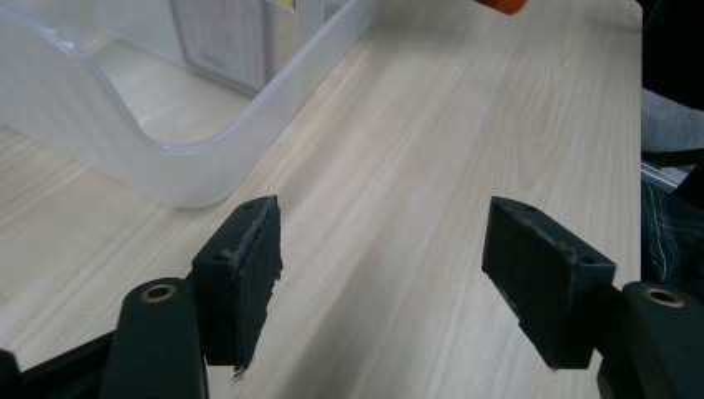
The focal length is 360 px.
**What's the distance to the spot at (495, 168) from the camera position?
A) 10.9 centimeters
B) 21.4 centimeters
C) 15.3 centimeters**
B

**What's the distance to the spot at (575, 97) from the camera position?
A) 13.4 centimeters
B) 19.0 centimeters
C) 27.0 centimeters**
C

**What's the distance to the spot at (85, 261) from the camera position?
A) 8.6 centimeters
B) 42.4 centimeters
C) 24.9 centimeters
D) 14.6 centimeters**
D

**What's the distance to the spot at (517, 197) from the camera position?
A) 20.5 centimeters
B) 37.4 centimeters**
A

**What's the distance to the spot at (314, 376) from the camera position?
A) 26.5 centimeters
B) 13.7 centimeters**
B

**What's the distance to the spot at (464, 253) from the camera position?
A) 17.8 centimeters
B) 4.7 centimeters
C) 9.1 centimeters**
A

